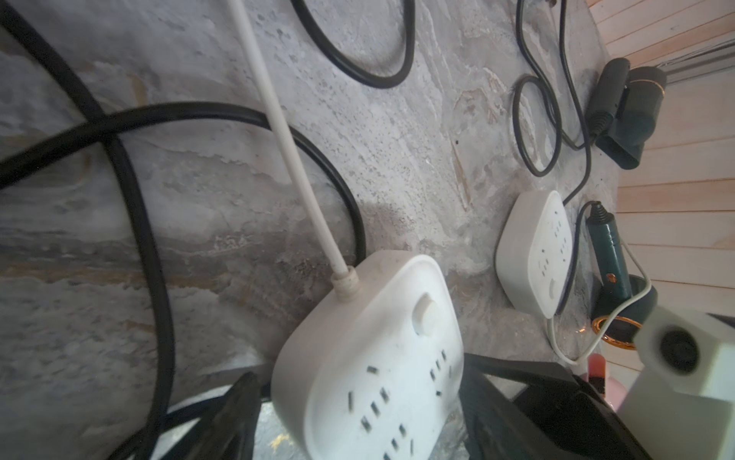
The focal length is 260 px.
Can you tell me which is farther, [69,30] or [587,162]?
[587,162]

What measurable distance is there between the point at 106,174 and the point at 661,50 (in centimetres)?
82.0

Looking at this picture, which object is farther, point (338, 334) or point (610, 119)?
point (610, 119)

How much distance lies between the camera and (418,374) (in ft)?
0.397

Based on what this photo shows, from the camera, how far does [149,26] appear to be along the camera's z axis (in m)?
0.085

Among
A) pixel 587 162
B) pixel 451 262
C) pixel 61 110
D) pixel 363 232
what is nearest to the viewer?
pixel 61 110

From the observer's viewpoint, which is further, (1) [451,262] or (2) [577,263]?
(2) [577,263]

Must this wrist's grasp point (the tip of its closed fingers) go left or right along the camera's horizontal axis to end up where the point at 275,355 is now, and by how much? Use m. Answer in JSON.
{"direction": "left", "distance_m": 0.038}

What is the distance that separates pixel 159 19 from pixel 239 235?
0.240ft

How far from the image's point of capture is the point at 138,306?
8.7cm

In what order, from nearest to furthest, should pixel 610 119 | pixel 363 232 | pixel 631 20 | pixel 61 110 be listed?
pixel 61 110, pixel 363 232, pixel 610 119, pixel 631 20

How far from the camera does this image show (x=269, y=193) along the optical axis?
111mm

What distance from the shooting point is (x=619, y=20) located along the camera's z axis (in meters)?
0.428

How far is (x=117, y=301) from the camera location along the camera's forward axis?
8.4 centimetres

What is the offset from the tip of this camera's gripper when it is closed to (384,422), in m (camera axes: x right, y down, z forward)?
(0.010, 0.021, 0.010)

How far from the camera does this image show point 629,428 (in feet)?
0.483

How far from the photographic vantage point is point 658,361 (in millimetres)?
128

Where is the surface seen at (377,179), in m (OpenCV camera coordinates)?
(0.009, -0.030, 0.147)

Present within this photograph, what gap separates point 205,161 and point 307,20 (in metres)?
0.069

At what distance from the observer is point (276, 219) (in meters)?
0.114

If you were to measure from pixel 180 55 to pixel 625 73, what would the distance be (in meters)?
0.561

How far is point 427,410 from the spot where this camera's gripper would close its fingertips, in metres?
0.055

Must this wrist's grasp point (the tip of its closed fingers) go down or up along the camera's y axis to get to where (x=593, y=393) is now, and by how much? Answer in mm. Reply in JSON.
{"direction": "down", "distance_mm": 43}

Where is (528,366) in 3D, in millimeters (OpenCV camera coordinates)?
(113, 82, 172)

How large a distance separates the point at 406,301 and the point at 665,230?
2.428 ft

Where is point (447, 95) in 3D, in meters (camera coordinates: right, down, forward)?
(0.061, -0.092, 0.182)

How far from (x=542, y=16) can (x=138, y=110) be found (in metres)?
0.369
